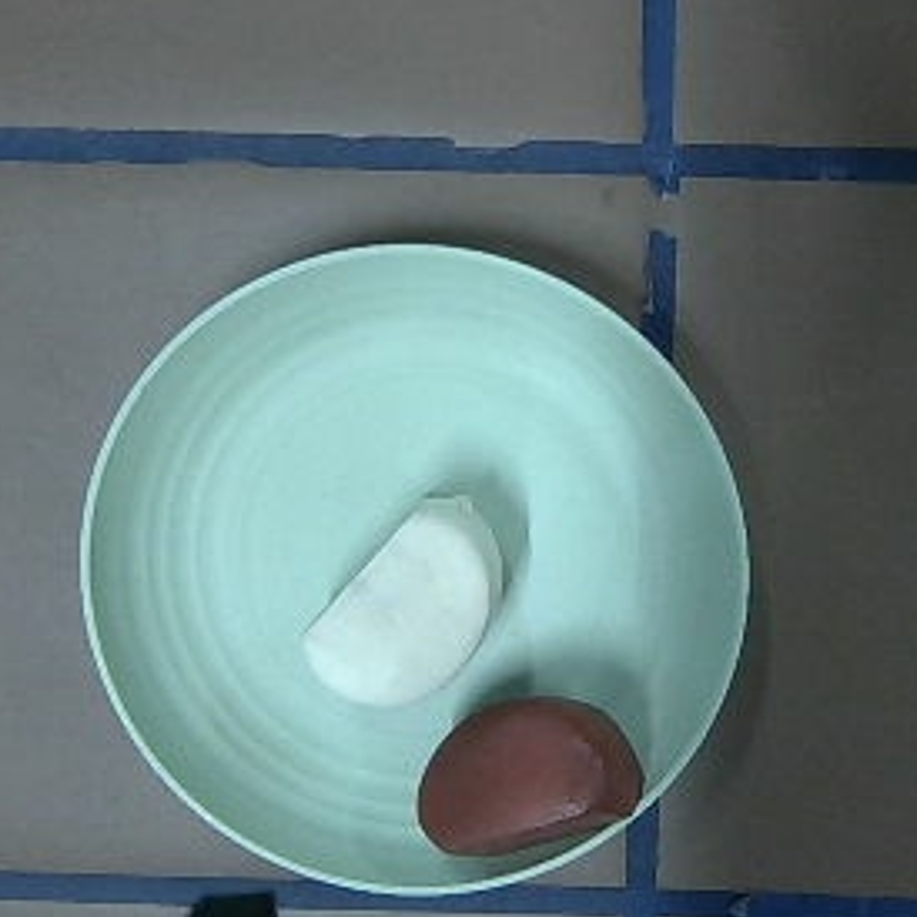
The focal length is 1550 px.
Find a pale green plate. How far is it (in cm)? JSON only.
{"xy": [366, 383], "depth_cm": 47.9}
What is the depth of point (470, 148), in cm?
47.3
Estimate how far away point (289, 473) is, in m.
0.483
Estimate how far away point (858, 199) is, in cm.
47.4
